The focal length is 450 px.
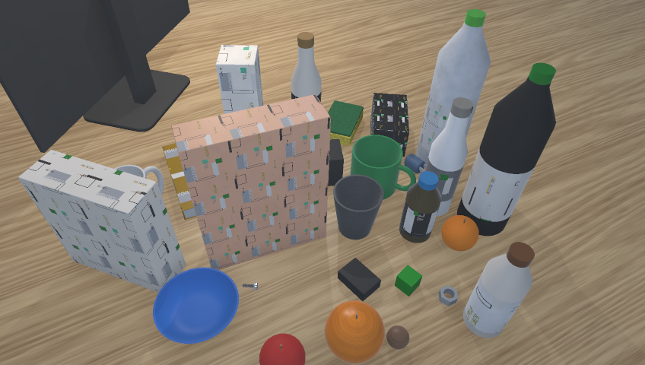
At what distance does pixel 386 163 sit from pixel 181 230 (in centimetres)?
40.6

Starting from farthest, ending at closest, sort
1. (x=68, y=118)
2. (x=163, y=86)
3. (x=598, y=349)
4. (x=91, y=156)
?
(x=163, y=86) → (x=91, y=156) → (x=68, y=118) → (x=598, y=349)

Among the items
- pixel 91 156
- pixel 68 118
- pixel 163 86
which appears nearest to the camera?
pixel 68 118

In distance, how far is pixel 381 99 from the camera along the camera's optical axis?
96.2 centimetres

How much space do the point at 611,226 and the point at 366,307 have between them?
512mm

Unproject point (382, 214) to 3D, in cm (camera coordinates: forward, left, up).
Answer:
(82.7, -11.1, -5.9)

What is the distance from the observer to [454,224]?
746mm

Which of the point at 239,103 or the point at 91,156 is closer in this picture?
the point at 239,103

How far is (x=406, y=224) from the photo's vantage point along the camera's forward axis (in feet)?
2.511

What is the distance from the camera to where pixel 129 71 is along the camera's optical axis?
38.17 inches

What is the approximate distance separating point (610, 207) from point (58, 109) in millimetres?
1040

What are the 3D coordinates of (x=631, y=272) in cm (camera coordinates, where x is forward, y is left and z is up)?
(75.0, -51.5, -15.0)

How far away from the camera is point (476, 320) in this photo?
649 millimetres

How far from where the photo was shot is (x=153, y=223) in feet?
2.036

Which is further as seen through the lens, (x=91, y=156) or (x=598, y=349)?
(x=91, y=156)

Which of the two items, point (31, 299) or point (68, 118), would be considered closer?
point (31, 299)

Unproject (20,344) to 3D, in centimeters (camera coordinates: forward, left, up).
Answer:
(64.6, 43.4, -23.3)

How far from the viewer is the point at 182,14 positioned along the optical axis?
1163mm

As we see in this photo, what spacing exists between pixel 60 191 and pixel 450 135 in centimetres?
56.4

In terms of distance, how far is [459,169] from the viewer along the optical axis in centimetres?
74.8

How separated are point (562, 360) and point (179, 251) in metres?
0.591

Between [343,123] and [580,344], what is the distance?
0.577 metres

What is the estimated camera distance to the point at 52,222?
665 mm
